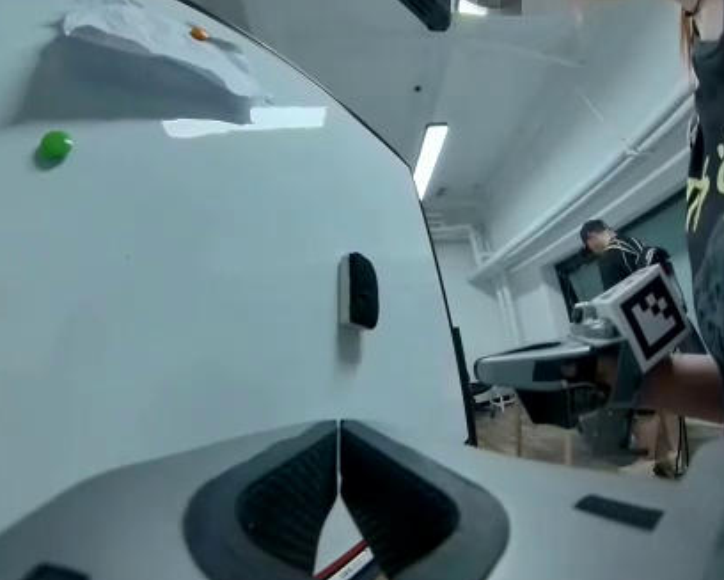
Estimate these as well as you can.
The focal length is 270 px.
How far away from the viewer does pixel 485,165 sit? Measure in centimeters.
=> 340.2
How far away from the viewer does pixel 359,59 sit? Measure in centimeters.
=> 200.5
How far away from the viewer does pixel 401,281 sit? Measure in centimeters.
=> 57.6
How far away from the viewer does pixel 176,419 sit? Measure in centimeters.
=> 18.3
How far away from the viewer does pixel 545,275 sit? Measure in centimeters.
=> 330.8
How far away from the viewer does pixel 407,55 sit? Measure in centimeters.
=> 199.2
